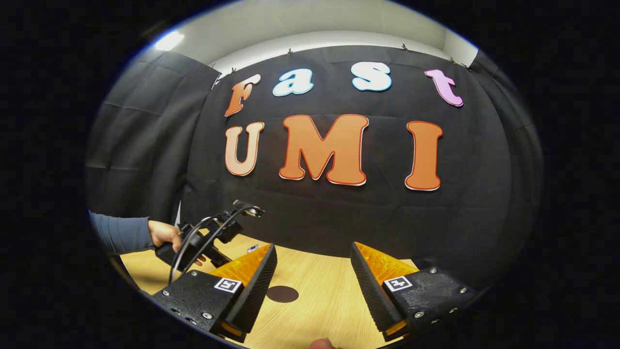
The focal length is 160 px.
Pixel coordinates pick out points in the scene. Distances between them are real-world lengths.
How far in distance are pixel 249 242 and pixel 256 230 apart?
75 mm

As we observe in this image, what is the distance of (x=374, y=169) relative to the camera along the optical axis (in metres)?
0.50

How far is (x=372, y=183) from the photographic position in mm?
507

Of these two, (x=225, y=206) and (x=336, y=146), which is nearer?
(x=336, y=146)

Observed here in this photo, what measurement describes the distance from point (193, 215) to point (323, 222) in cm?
82.7

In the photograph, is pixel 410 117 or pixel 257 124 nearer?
pixel 410 117

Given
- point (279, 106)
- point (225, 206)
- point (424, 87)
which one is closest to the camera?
point (424, 87)

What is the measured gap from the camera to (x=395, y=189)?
478 millimetres

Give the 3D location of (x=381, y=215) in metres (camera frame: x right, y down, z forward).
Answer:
(0.250, 0.148, 0.501)

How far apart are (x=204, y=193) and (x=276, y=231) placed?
1.744 feet

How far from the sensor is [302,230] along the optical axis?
2.007ft

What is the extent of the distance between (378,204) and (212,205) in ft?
2.88

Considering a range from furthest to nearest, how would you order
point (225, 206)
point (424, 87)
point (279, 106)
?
point (225, 206)
point (279, 106)
point (424, 87)

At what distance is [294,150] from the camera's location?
604mm

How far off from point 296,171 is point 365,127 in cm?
32.5

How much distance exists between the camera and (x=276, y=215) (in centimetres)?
64.9

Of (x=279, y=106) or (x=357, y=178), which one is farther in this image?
(x=279, y=106)

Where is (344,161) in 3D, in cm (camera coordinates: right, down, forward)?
(11.5, -7.3, 53.7)

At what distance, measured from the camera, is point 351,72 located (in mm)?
519

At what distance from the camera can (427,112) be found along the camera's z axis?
0.41 metres

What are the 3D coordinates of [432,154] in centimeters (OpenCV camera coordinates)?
(42.3, -9.9, 41.3)

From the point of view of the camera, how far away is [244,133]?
70.9cm

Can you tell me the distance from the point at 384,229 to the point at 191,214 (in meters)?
1.08
